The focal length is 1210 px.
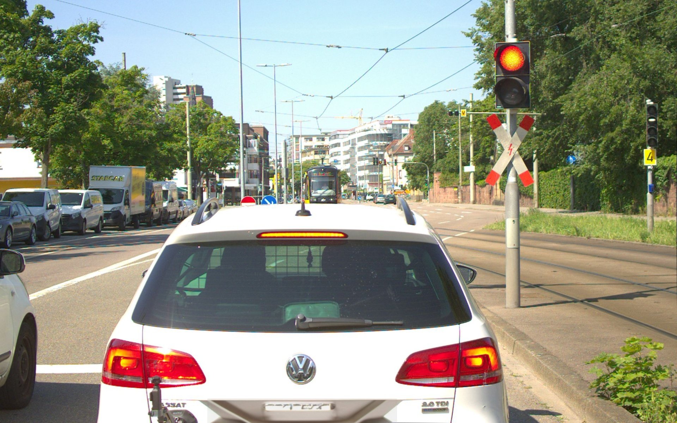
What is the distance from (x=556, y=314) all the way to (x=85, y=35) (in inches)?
1790

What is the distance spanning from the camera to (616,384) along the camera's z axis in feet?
25.5

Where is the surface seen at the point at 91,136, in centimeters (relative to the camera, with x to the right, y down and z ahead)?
(-1298, -374, 6416)

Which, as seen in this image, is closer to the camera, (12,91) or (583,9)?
(12,91)

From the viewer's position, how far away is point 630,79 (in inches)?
2051

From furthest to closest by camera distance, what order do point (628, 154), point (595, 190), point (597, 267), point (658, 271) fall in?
point (595, 190) > point (628, 154) > point (597, 267) > point (658, 271)

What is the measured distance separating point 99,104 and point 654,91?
25.1m

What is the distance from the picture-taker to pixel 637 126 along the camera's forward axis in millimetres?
51048

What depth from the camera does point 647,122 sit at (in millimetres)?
51080

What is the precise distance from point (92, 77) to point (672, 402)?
1966 inches

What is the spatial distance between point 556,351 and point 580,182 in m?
61.2

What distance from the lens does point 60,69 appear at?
5730cm

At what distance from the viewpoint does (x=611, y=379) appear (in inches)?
331

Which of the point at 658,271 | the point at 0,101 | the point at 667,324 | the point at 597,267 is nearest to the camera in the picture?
the point at 667,324

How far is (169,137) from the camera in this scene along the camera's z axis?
74.5 metres

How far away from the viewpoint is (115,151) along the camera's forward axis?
6464 cm

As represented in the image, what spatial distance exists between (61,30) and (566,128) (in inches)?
969

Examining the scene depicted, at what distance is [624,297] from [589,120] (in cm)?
4583

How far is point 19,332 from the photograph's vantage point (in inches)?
315

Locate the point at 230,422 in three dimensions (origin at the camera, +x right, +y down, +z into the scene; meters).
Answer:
(-0.37, 0.75, 4.22)

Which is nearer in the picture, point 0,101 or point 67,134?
point 0,101

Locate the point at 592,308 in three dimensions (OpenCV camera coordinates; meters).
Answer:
(2.91, 1.15, 13.72)

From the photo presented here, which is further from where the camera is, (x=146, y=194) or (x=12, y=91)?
(x=146, y=194)
